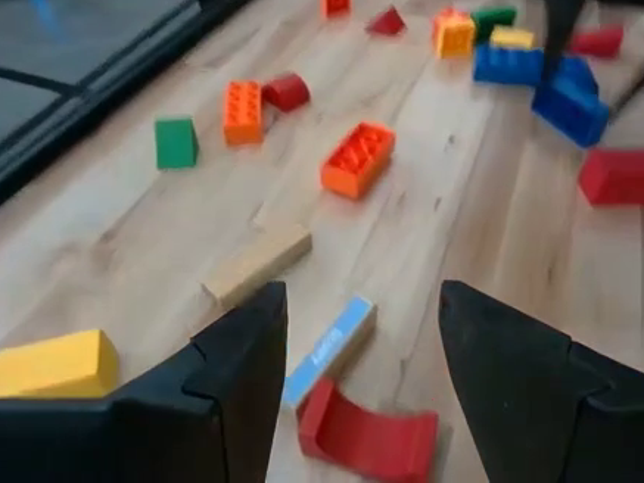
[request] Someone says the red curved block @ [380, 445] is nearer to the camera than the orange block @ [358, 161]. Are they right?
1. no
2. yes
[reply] 2
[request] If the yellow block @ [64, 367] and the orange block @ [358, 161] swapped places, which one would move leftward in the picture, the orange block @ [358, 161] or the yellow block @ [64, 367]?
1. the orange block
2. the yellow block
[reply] 1
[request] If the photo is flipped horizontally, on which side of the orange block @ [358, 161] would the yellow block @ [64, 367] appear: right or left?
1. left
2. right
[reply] 2
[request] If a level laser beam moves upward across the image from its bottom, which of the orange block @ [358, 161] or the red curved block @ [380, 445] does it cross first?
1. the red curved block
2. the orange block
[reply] 1
